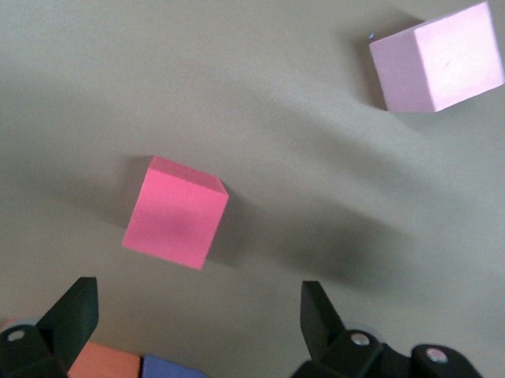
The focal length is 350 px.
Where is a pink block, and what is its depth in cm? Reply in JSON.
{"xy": [440, 63], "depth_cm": 25.0}
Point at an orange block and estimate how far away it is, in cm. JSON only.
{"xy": [98, 360], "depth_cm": 29.4}
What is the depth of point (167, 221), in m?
0.242
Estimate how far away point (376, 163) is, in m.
0.320
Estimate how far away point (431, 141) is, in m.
0.324
